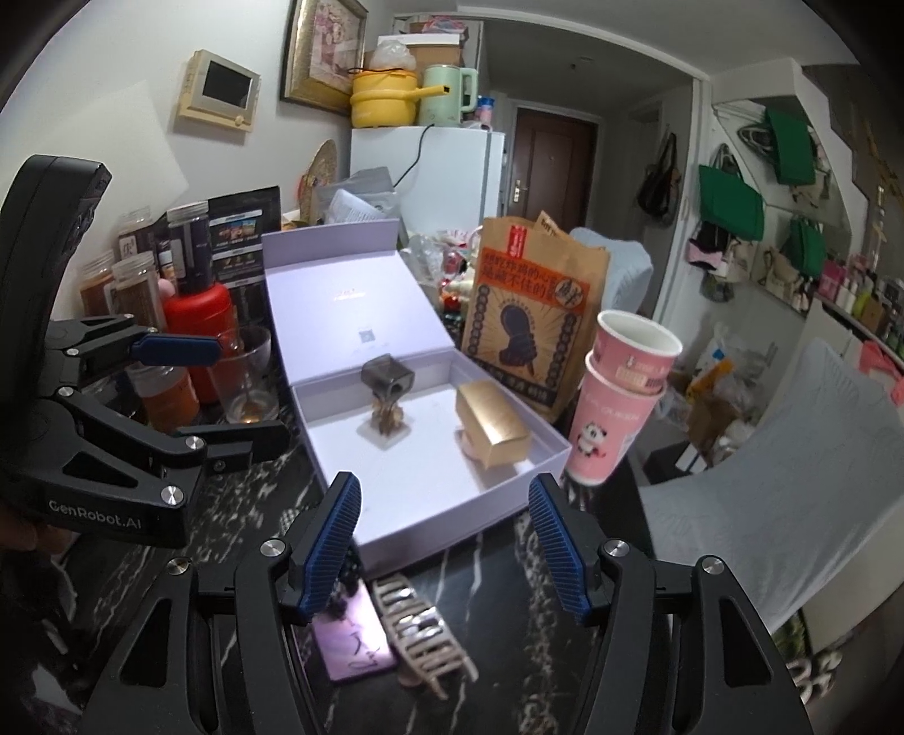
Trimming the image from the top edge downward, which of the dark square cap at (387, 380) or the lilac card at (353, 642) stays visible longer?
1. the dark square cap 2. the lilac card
2
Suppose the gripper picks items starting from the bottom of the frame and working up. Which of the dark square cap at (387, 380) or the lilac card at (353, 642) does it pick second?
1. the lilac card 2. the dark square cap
2
